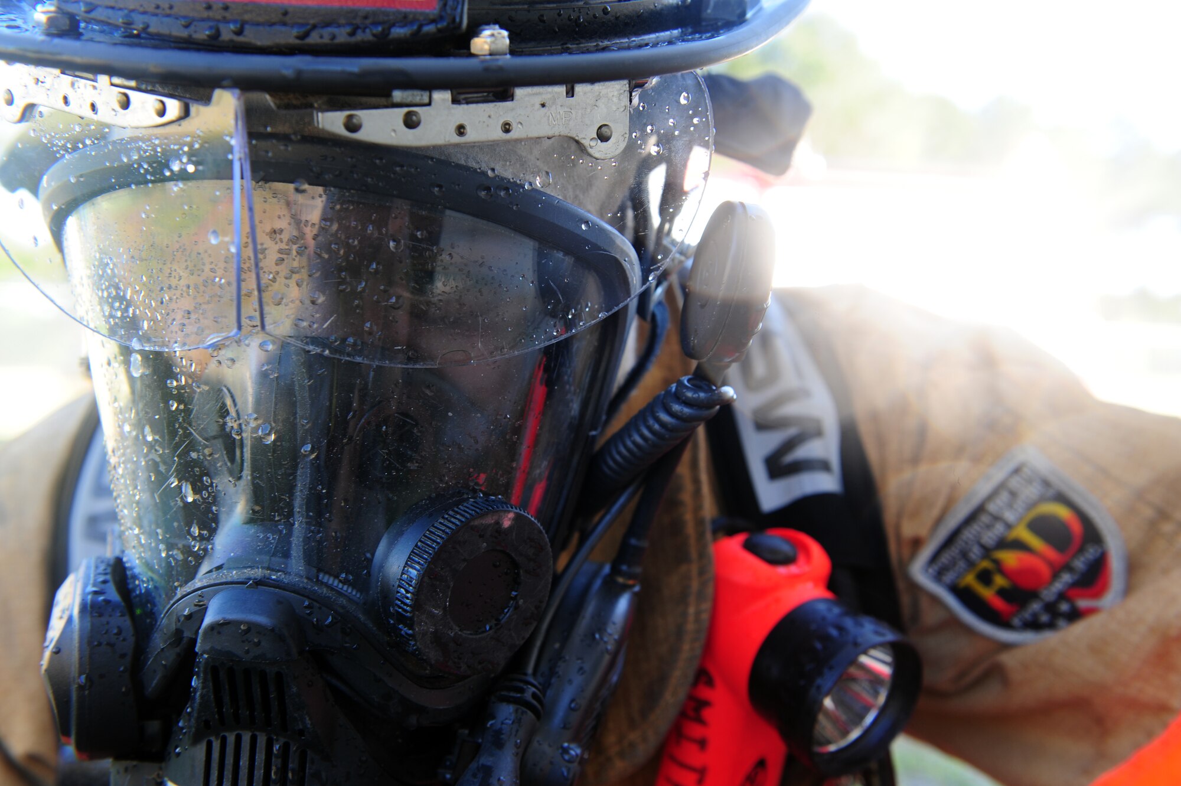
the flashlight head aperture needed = 6.8 cm
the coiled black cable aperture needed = 1.8 cm
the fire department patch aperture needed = 10.3 cm
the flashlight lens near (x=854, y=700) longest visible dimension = 5.4 cm
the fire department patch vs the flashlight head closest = the flashlight head
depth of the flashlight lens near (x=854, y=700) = 49.2 cm
